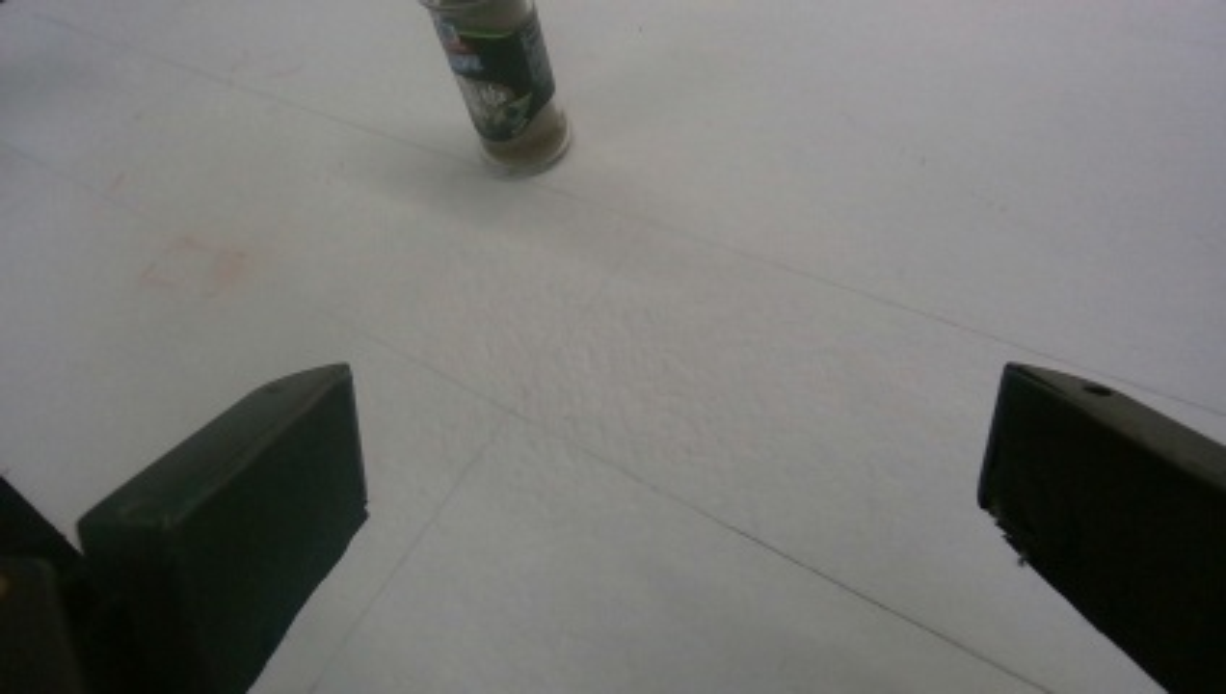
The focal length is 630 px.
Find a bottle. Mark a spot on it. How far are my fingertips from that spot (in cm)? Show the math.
Where the fingertips would meet: at (661, 383), depth ≈ 11.2 cm
Bottle: at (493, 36), depth ≈ 21.8 cm
Forward = object depth - fingertip depth = 21.8 - 11.2 = 10.6 cm
Right of the fingertips ≈ -5.0 cm
Down from the fingertips ≈ -11.5 cm
Straight-line distance = sqrt(forward^2 + right^2 + down^2) = sqrt(10.6^2 + (-5.0)^2 + (-11.5)^2) = 16.4 cm
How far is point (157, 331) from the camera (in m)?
0.25
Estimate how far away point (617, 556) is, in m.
0.18
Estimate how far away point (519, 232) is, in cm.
25.3
